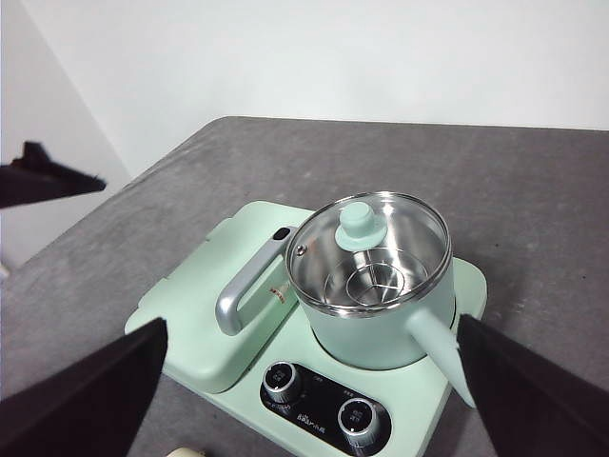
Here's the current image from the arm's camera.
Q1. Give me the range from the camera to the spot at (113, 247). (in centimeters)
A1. 78.7 cm

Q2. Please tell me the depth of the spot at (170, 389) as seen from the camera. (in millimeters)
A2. 517 mm

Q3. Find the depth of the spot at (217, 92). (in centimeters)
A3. 108.8 cm

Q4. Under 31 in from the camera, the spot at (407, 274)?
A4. yep

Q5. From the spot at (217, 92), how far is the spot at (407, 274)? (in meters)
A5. 0.854 m

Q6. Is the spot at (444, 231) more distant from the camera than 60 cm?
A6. nope

